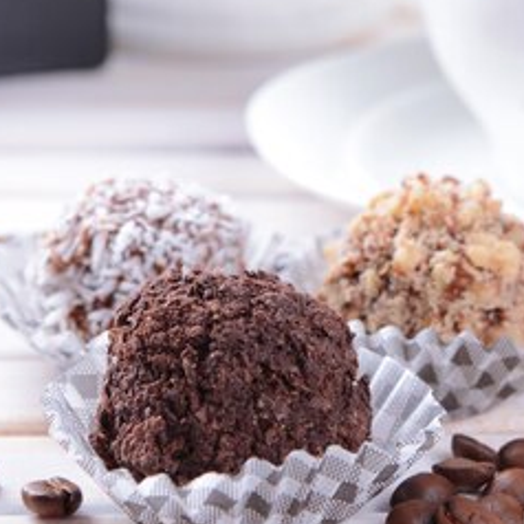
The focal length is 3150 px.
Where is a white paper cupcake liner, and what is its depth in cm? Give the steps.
Location: (258, 485)
Edges: (78, 463), (434, 441)
Size in pixels = sqrt((434 - 78)**2 + (463 - 441)**2) = 357 px
Physical size ~ 4.5 cm
Distance from the camera = focal length * physical size / size in pixels = 3150 * 4.5 / 357 = 39.7 cm
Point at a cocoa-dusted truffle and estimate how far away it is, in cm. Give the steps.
Location: (225, 377)
Edges: (104, 388), (357, 366)
Size in pixels = sqrt((357 - 104)**2 + (388 - 366)**2) = 254 px
Physical size ~ 3.3 cm
Distance from the camera = focal length * physical size / size in pixels = 3150 * 3.3 / 254 = 40.9 cm
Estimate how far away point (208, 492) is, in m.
0.391
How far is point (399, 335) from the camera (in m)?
0.433
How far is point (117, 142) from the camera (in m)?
0.564
